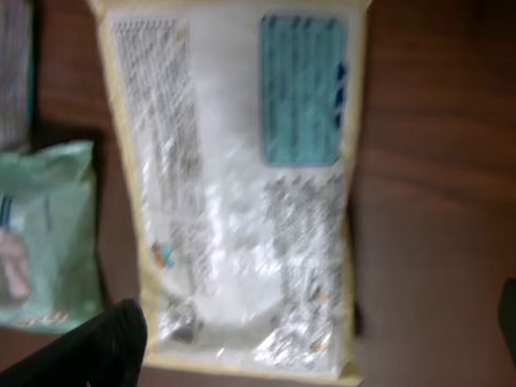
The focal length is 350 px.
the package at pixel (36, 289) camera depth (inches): 7
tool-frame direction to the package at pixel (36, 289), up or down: down
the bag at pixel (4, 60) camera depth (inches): 6
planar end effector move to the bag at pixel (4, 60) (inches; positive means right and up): [-6, +2]
